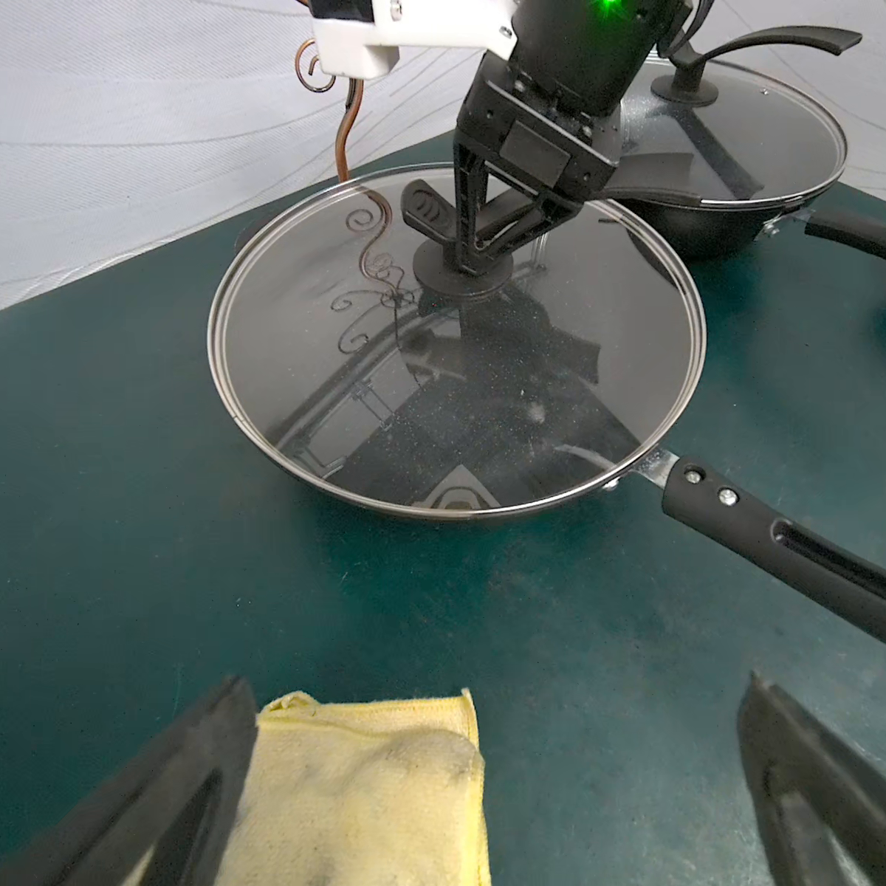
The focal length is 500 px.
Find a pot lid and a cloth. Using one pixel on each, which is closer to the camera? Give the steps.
Pot lid: at (486, 395), depth ≈ 29.3 cm
Cloth: at (363, 791), depth ≈ 21.3 cm
Compare the depths: 21.3 < 29.3
Closer to the camera: cloth
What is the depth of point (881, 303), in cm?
46.3
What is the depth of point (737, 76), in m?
0.486
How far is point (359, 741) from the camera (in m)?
0.240
